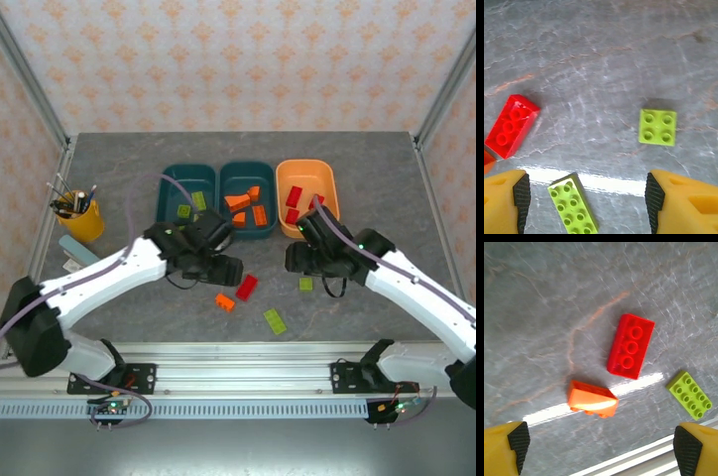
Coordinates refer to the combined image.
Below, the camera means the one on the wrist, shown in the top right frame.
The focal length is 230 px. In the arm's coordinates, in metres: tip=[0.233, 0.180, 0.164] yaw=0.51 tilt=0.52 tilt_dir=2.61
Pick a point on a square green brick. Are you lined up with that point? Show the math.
Square green brick: at (657, 126)
Where the gripper would land: (628, 124)
Error right in the picture ≈ 0.029 m
Error up in the picture ≈ 0.002 m
Picture right, in the arm's axes = (cos(yaw), sin(yaw)) = (cos(0.51), sin(0.51)) = (0.873, 0.488)
Picture up, in the arm's axes = (-sin(yaw), cos(yaw)) = (-0.488, 0.873)
Move = error right × picture right + error up × picture up = 0.029 × (0.873, 0.488) + 0.002 × (-0.488, 0.873) = (0.024, 0.016) m
New position = tip + move = (0.233, 0.180) + (0.024, 0.016) = (0.257, 0.196) m
Length of the move = √(0.024² + 0.016²) = 0.029 m
Lined up (within 0.02 m)? 0.029 ≥ 0.02, so no
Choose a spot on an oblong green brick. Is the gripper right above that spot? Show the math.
Oblong green brick: at (572, 205)
Where the gripper would land: (628, 124)
Error right in the picture ≈ -0.057 m
Error up in the picture ≈ -0.085 m
Picture right, in the arm's axes = (cos(yaw), sin(yaw)) = (cos(0.51), sin(0.51)) = (0.873, 0.488)
Picture up, in the arm's axes = (-sin(yaw), cos(yaw)) = (-0.488, 0.873)
Move = error right × picture right + error up × picture up = -0.057 × (0.873, 0.488) + (-0.085) × (-0.488, 0.873) = (-0.008, -0.102) m
New position = tip + move = (0.233, 0.180) + (-0.008, -0.102) = (0.225, 0.078) m
Length of the move = √((-0.008)² + (-0.102)²) = 0.102 m
Lined up (within 0.02 m)? 0.102 ≥ 0.02, so no
